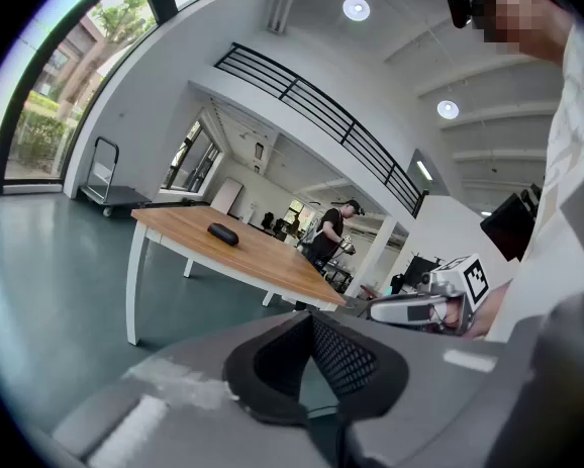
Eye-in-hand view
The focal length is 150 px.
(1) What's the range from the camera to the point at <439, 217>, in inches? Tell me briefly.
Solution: The z-distance from the camera to the point at <439, 217> is 107.1 in.
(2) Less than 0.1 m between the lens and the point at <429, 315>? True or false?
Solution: false
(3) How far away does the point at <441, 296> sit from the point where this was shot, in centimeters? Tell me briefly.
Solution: The estimated depth of the point at <441, 296> from the camera is 13.8 cm.
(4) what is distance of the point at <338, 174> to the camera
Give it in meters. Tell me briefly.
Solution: Seen from the camera, the point at <338, 174> lies at a depth of 2.764 m.
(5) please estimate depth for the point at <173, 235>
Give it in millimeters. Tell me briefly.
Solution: The point at <173, 235> appears at a camera distance of 517 mm.
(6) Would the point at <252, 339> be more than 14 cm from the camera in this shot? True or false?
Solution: false
